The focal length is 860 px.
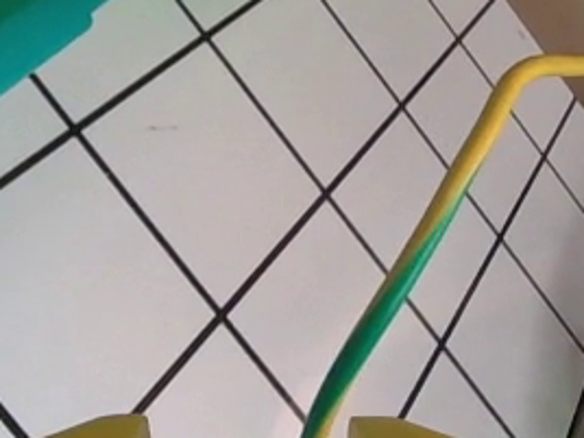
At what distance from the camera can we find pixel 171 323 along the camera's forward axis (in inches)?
13.94

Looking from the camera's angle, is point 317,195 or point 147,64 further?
point 317,195

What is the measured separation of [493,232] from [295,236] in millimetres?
164

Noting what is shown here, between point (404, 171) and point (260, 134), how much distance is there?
0.341ft

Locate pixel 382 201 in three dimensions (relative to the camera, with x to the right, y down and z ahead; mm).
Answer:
(48, -10, 470)

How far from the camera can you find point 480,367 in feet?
1.564

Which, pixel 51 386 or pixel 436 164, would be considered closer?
pixel 51 386

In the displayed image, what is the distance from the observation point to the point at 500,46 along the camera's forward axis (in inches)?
24.20

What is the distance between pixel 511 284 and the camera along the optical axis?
522mm

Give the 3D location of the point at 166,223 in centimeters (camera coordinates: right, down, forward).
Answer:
(-5.4, 0.2, 36.9)

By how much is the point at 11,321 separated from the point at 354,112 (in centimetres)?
23.8

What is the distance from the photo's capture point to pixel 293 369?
389 millimetres

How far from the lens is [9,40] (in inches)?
8.68

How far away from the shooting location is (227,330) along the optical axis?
14.67 inches

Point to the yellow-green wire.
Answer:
(386, 312)

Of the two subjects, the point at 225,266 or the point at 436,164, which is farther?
the point at 436,164

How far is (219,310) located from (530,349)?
8.72 inches

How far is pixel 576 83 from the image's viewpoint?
69.1cm
